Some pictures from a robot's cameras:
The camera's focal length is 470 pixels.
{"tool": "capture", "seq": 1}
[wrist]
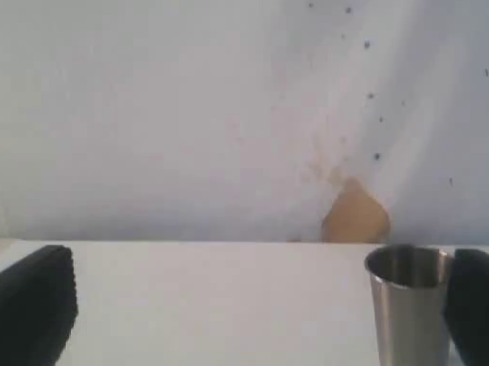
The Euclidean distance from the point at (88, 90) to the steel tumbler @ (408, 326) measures 0.634 m.
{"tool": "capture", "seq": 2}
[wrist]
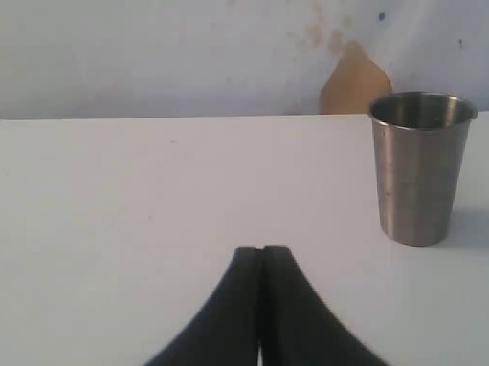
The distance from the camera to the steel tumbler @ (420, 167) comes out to 0.385 m.
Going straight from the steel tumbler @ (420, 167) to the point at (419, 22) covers 0.374 m.
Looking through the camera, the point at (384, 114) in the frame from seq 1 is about 0.744 m away.
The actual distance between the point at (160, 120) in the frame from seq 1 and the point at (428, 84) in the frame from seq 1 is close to 0.442 m.
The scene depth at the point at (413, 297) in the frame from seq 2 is 0.378 m.
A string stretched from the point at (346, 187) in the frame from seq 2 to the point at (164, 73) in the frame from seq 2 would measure 0.380 m.
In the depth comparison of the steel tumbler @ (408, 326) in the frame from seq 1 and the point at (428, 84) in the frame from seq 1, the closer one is the steel tumbler @ (408, 326) in the frame from seq 1.
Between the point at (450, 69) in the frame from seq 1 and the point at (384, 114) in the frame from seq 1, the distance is 0.117 m.
